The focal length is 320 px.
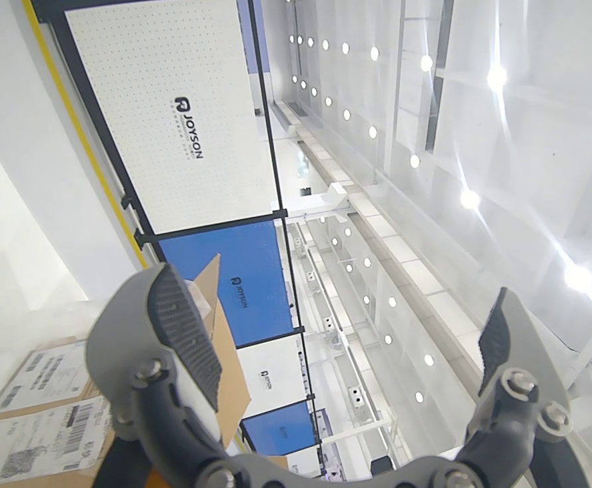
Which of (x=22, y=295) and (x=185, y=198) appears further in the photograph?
(x=185, y=198)

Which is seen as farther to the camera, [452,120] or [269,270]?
[452,120]

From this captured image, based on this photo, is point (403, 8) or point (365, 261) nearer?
point (403, 8)

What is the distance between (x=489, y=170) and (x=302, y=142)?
19.433 feet

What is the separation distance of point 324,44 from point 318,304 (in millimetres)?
7224

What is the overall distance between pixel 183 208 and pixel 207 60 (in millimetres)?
1040

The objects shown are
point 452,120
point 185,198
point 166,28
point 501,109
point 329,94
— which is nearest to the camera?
point 166,28

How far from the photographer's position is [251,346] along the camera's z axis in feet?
11.827

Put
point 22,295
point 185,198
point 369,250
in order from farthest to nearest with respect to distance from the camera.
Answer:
point 369,250, point 185,198, point 22,295

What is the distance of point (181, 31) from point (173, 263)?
1.686 meters

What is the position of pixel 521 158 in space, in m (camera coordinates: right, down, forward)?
(3.364, -1.315, 4.463)

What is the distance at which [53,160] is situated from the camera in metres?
1.784

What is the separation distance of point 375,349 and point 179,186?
632.3 cm

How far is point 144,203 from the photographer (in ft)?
8.319

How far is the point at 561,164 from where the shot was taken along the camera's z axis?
3890 mm

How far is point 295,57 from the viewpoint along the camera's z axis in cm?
1031.9

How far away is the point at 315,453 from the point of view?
17.123 feet

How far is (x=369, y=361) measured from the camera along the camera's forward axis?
7176 millimetres

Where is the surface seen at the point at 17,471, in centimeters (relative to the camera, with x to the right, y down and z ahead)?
(-22.6, 18.1, 24.9)

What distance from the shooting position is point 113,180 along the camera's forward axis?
2418 mm

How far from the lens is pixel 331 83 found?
9.655 metres

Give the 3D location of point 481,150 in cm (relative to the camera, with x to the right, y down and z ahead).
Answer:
(313.6, -162.2, 520.2)

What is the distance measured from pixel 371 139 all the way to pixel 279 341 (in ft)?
21.807
